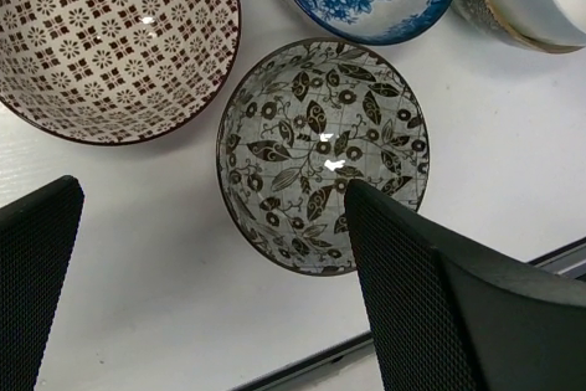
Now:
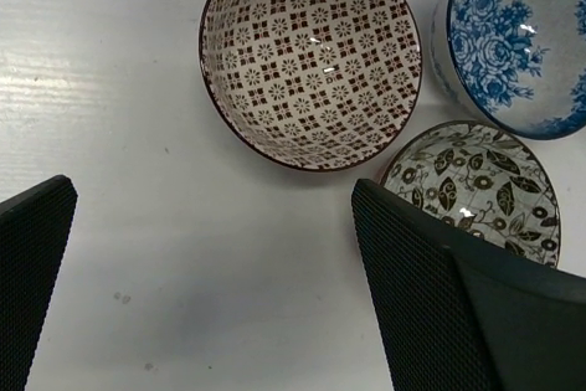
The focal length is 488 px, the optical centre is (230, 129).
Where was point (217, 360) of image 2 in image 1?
[111, 352]
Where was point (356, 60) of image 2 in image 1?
[180, 4]
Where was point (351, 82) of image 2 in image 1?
[181, 30]
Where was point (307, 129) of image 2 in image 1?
[142, 93]
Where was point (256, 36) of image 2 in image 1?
[62, 2]
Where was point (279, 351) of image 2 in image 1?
[177, 326]
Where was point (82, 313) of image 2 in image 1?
out of view
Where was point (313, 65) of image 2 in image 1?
[138, 19]
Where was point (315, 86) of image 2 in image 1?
[145, 42]
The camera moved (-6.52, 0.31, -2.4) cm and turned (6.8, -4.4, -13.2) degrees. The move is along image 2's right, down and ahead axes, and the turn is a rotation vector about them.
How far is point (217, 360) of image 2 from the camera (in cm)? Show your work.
Match in image 1: (111, 352)
Lens distortion: small
Without the rotation = (111, 352) rotated by (-6.8, 4.4, 13.2) degrees = (88, 389)
Disparity in x = 88 - 217 = -129 px
Pixels from centre = 88 - 230 = -142 px
Depth = (focal length × move right - pixels from centre × move ahead) / disparity = (488 × (-6.52) - (-142) × (-2.4)) / (-129) = (-3181.76 - 340.8) / (-129) = -3522.56 / (-129) = 27.3 cm
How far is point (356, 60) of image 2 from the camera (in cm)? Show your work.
Match in image 1: (180, 4)
Lens distortion: small
Without the rotation = (180, 4) rotated by (-6.8, 4.4, 13.2) degrees = (241, 60)
Disparity in x = 241 - 356 = -115 px
Pixels from centre = 241 - 230 = 11 px
Depth = (focal length × move right - pixels from centre × move ahead) / disparity = (488 × (-6.52) - 11 × (-2.4)) / (-115) = (-3181.76 - (-26.4)) / (-115) = -3155.36 / (-115) = 27.4 cm
